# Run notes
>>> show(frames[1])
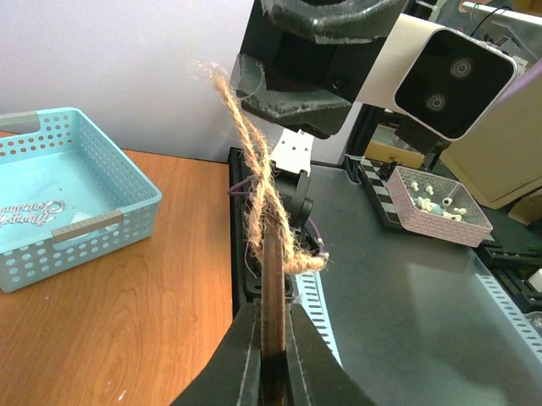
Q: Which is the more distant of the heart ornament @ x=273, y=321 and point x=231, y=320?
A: Point x=231, y=320.
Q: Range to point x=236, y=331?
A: ~2.9 inches.
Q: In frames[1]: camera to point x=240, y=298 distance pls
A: ~18.1 inches.
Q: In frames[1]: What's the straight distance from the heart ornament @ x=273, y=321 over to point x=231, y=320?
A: ~15.1 inches.
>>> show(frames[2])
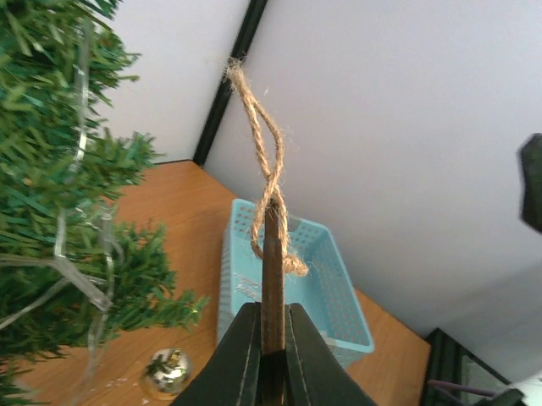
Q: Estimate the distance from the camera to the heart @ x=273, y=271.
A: ~3.2 inches.
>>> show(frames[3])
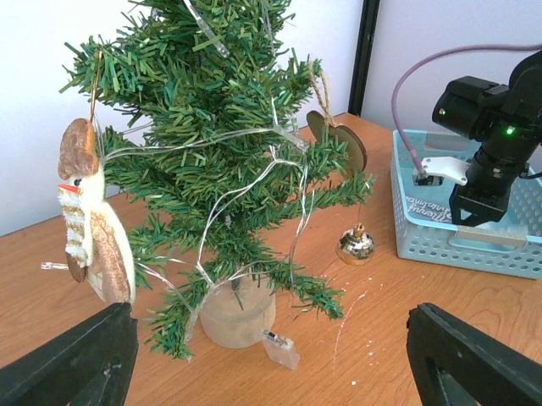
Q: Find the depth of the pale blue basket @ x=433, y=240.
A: ~17.8 inches.
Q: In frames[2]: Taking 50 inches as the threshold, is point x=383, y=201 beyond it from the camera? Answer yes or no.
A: No.
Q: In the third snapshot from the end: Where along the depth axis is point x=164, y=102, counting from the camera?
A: ~27.4 inches.
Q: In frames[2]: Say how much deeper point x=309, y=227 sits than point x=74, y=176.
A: ~21.9 inches.
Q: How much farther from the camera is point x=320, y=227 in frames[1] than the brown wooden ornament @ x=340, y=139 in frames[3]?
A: 14.3 inches.
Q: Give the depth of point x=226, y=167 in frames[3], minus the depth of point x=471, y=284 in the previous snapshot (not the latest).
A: -15.6 inches.
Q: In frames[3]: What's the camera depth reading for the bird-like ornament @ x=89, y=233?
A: ~7.4 inches.
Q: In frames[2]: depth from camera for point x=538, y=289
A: ~23.6 inches.
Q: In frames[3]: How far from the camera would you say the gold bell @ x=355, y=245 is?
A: ~12.7 inches.
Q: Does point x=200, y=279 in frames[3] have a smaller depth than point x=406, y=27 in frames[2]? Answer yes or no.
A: Yes.
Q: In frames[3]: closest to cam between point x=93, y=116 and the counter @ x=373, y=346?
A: Point x=93, y=116.
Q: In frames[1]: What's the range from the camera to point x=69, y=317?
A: ~15.1 inches.
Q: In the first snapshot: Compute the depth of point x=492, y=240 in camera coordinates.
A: ~27.4 inches.
